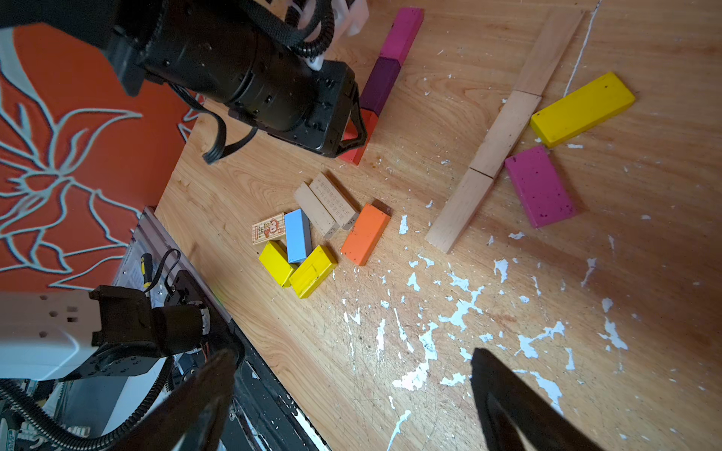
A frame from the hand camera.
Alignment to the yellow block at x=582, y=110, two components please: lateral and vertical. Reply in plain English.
The move is 18.5 cm to the right and 7.1 cm up.
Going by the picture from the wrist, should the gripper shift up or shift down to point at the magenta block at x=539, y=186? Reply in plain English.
Shift up.
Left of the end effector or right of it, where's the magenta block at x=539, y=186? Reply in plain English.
right
